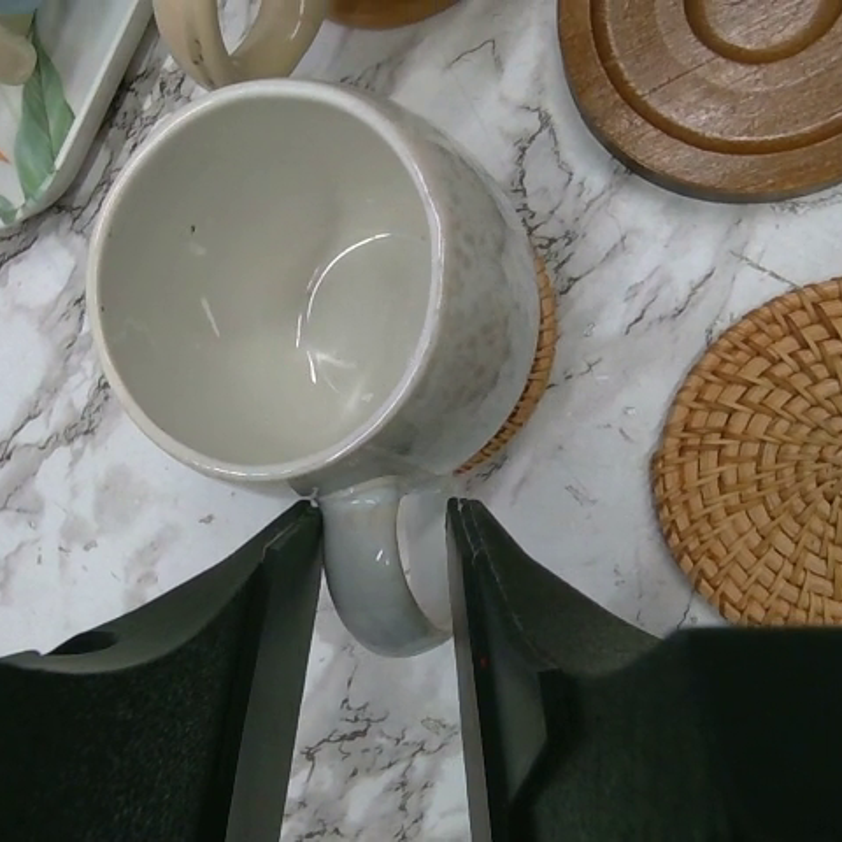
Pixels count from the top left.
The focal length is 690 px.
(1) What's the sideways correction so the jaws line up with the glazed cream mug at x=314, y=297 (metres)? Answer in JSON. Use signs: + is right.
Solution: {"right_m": -0.020}
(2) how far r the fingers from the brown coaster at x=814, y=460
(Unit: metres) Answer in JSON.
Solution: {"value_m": 0.120}
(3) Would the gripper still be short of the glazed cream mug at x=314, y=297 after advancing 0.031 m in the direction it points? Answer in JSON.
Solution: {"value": true}
